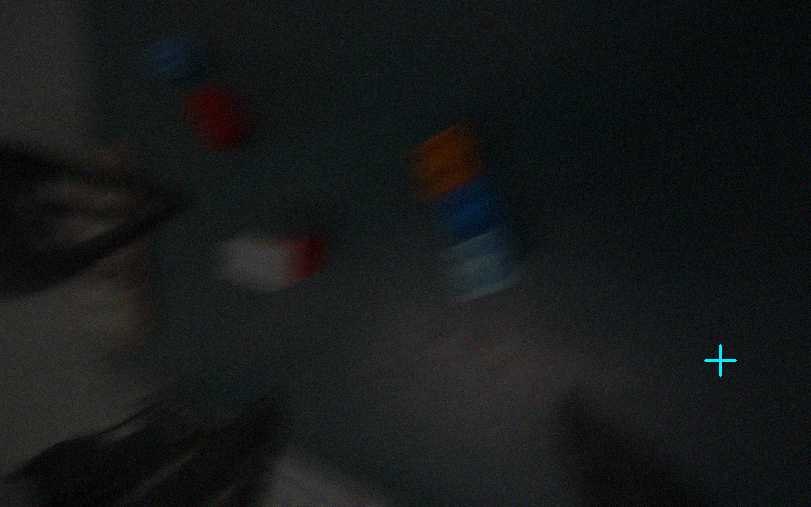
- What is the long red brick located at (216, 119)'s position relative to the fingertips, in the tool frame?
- 8.4 in to the left, 2.7 in up, 10.8 in forward
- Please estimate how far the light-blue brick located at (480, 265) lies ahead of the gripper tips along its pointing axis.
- about 3.4 in
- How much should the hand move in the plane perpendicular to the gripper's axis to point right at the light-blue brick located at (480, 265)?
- 1.7 in to the right, 0.2 in up
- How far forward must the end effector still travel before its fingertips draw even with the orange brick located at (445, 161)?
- about 4.6 in
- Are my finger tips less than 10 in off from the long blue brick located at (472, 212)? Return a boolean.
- true
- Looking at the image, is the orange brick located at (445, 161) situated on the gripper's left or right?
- right
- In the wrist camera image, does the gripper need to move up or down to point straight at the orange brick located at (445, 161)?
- up
